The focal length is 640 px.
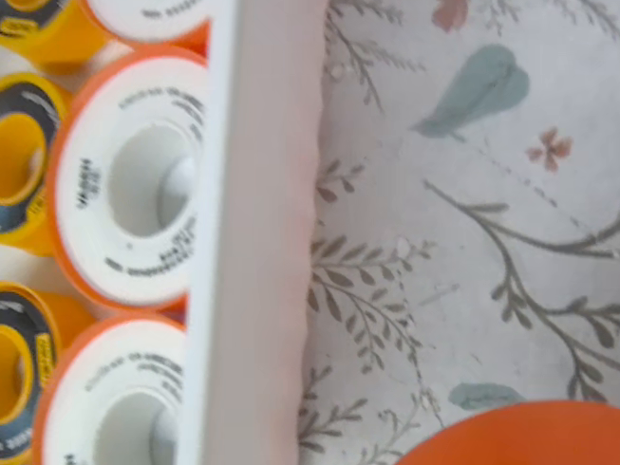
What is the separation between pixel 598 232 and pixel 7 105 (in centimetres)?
19.4

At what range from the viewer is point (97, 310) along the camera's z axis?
0.726 ft

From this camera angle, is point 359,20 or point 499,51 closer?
point 499,51

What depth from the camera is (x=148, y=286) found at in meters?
0.19

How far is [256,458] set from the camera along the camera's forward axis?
149mm

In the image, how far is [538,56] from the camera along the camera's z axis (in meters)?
0.17

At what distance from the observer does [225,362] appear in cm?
13.1

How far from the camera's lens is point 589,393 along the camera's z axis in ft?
0.49

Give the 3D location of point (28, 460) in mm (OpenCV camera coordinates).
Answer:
(-85, 66, 204)

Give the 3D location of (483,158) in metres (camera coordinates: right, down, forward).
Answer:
(0.049, -0.019, 0.174)

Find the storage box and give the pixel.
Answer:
(274, 136)

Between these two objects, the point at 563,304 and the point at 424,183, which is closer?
the point at 563,304

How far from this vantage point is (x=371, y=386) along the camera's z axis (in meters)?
0.18

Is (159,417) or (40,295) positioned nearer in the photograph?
(159,417)

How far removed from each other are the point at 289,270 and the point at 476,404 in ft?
0.20

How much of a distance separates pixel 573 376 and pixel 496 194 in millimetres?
50

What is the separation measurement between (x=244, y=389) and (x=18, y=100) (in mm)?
142

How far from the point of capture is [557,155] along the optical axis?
0.17 metres
